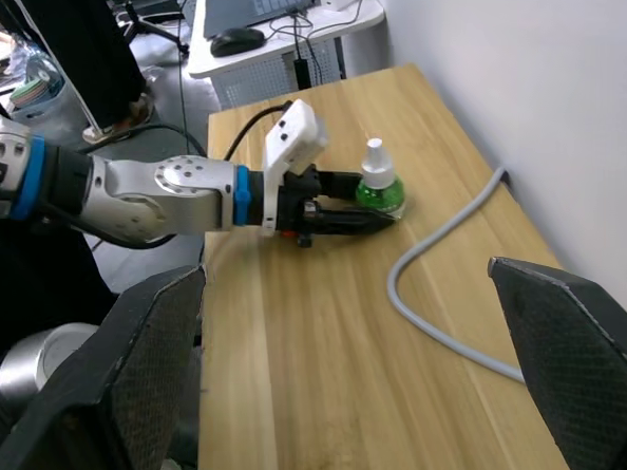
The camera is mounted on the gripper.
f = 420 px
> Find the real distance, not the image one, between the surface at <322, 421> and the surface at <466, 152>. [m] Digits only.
0.320
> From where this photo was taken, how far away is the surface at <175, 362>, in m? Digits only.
0.083
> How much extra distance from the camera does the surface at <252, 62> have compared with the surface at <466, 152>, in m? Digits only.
0.366
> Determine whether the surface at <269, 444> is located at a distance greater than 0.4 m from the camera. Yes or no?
No
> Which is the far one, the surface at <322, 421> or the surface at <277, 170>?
surface at <277, 170>
